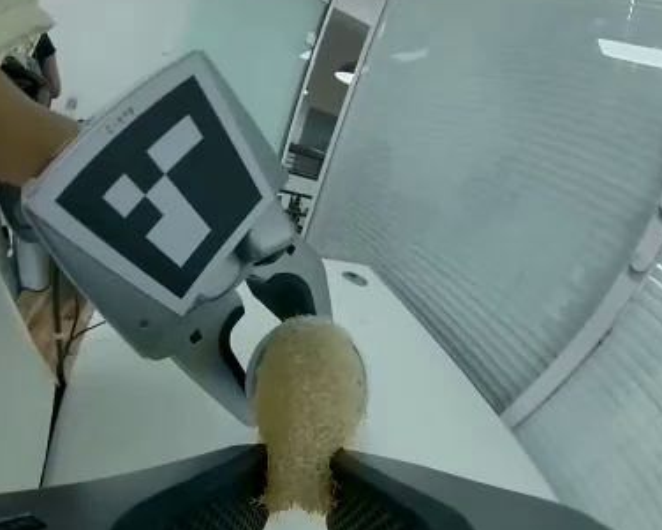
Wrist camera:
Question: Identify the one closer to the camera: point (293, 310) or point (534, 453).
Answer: point (293, 310)

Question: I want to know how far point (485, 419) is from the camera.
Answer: about 338 mm

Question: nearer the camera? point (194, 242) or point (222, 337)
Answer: point (194, 242)

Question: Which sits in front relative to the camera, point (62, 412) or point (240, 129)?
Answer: point (240, 129)

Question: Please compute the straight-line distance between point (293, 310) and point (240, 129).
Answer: about 126 mm

